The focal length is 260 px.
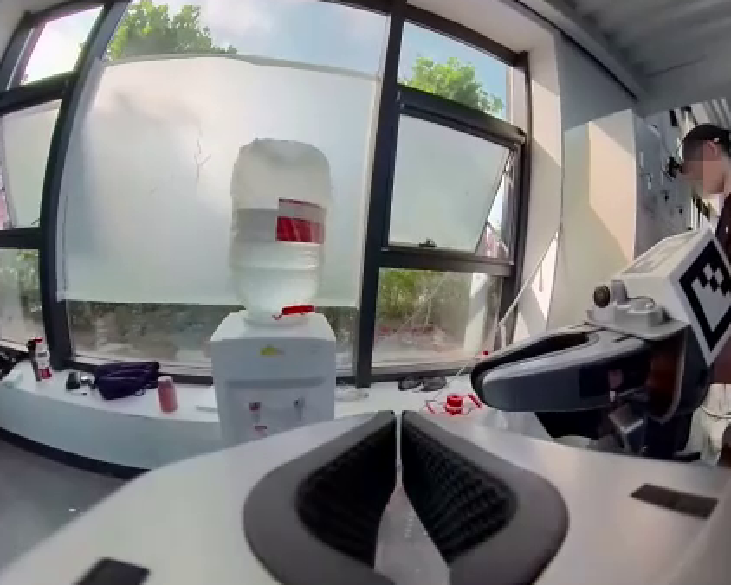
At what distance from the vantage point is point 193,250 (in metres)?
1.142

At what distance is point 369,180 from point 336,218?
0.244 m

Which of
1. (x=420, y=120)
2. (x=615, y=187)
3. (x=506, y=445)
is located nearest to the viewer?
(x=506, y=445)

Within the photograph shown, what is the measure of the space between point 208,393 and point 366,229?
1.073 meters

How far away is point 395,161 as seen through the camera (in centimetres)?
122.3

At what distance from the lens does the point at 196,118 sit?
103.9cm

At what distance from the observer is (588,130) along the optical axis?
919 millimetres

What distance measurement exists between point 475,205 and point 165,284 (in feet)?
5.672

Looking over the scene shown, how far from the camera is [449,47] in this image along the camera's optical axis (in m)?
1.209

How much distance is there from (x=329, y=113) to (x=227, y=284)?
98.1cm

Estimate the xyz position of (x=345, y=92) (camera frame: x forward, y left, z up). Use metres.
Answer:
(1.147, 0.126, 1.026)

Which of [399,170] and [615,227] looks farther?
[399,170]

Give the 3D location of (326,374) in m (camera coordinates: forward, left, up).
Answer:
(0.668, 0.103, -0.214)

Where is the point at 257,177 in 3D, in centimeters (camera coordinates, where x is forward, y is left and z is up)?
(59.6, 27.1, 28.0)

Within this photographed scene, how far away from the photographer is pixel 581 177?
3.291 feet

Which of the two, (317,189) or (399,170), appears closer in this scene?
(317,189)

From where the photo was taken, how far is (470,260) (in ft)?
4.600

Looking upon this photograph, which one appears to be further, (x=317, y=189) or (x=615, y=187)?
(x=615, y=187)

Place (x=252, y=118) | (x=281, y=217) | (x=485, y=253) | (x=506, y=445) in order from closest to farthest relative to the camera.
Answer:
(x=506, y=445)
(x=281, y=217)
(x=252, y=118)
(x=485, y=253)

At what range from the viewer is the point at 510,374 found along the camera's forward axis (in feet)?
0.469

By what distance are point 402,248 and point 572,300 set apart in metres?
0.921

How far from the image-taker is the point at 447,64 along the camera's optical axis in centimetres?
123.1

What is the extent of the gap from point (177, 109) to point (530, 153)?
2.009 m
